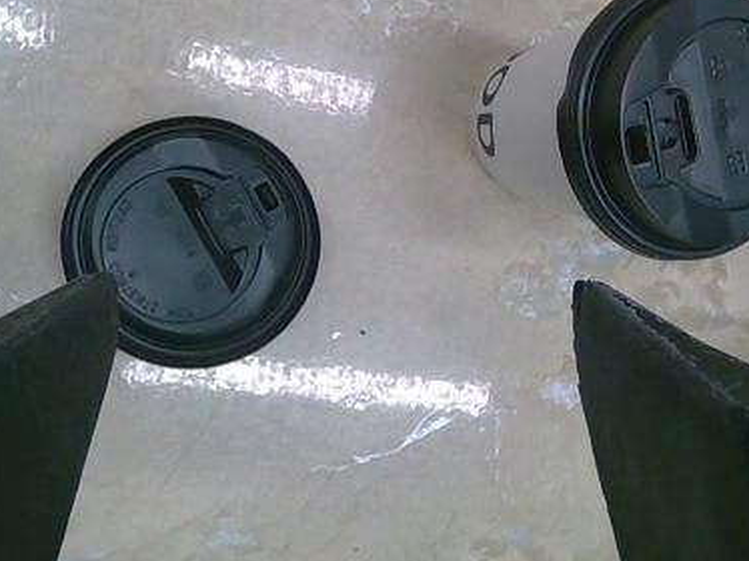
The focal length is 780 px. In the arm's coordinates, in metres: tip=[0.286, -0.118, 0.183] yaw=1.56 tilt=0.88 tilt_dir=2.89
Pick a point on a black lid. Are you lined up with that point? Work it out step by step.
Black lid: pixel (193, 209)
Where the gripper would land if it went straight down: (242, 230)
Offset right in the image: about -0.018 m
Offset up in the image: about 0.008 m
Image right, in the arm's axes = (cos(yaw), sin(yaw)) = (cos(1.56), sin(1.56)) = (0.011, 1.000)
Image up, in the arm's axes = (-sin(yaw), cos(yaw)) = (-1.000, 0.011)
Move = offset right * image right + offset up * image up = -0.018 * (0.011, 1.000) + 0.008 * (-1.000, 0.011) = (-0.008, -0.018) m
Goal = tip + move = (0.286, -0.118) + (-0.008, -0.018) = (0.278, -0.136) m
Distance to move = sqrt((-0.008)^2 + (-0.018)^2) = 0.01970 m
Lined up (within 0.02 m)? 0.01970 < 0.02, so yes
